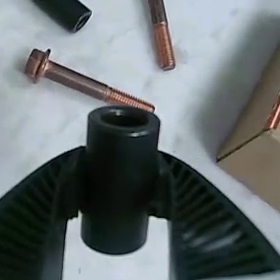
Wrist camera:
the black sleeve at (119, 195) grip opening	0.020 m.
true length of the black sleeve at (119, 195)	0.042 m.
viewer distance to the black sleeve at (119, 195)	0.119 m.
